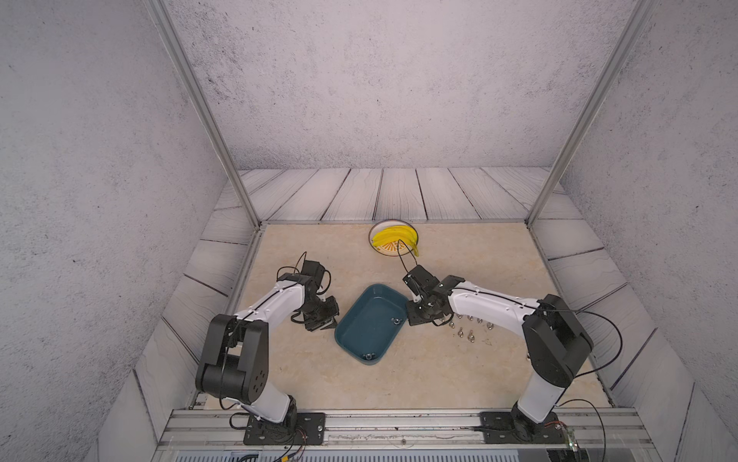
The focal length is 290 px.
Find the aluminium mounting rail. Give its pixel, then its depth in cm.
(346, 429), 76.1 cm
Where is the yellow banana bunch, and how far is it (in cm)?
(406, 234), 111.9 cm
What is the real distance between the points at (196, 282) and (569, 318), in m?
0.95
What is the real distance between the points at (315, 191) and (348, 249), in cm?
26.4
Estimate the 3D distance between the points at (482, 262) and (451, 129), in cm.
49.9
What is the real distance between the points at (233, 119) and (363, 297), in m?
0.71
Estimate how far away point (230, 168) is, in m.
1.04
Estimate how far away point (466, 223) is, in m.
1.23
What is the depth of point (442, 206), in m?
1.22
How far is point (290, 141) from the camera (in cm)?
99.8
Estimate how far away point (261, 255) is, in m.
1.15
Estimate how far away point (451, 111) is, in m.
0.92
